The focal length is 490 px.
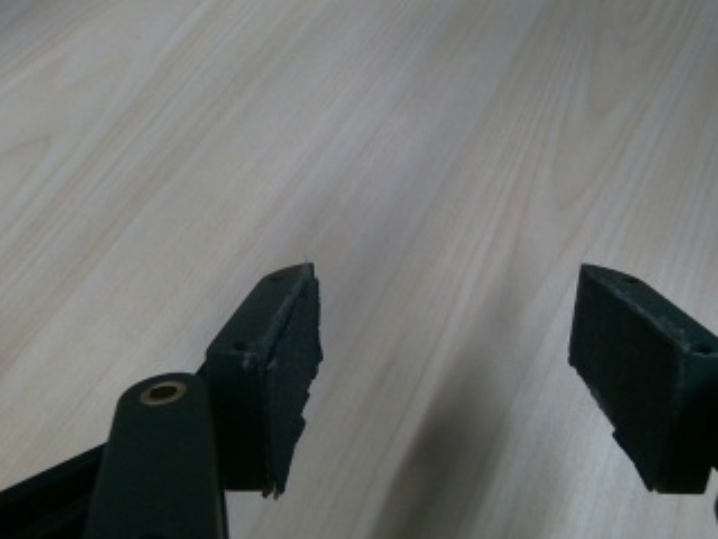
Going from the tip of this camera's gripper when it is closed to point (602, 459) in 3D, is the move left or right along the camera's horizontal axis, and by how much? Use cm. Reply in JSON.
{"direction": "right", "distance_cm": 4.4}

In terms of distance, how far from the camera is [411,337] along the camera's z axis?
139mm

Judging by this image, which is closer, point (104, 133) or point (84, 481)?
point (84, 481)

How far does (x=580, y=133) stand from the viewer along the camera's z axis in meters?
0.163

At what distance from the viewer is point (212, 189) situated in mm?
165

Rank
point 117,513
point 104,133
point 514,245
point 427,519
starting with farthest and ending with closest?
point 104,133, point 514,245, point 427,519, point 117,513

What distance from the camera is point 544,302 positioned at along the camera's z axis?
0.460 feet

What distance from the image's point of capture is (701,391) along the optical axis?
0.065m

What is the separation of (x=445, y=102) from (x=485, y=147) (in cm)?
2.4

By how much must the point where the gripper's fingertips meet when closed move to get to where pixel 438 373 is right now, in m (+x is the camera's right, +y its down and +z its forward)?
(0.002, 0.022, 0.023)

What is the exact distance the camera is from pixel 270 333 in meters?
0.076

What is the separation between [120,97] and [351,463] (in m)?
0.152

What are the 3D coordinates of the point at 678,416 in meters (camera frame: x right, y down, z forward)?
(0.047, 0.022, 0.067)

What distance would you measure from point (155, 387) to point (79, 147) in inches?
5.47

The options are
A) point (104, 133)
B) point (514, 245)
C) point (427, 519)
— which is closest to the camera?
point (427, 519)

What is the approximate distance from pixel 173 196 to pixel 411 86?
91mm

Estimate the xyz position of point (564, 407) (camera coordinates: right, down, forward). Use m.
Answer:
(0.056, 0.038, 0.128)

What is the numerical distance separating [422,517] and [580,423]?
4.8 cm

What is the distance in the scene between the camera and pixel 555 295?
14.1cm

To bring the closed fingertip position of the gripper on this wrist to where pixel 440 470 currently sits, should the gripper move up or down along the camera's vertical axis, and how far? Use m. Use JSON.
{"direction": "down", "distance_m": 0.045}

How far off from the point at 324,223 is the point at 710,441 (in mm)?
116

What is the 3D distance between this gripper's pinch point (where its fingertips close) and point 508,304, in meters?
0.037

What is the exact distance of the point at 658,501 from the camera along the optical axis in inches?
4.58

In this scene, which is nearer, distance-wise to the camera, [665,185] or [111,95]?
[665,185]

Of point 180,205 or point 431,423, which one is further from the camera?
point 180,205

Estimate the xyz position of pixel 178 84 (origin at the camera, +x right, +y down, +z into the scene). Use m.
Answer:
(-0.066, -0.068, 0.185)

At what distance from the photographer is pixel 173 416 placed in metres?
0.064
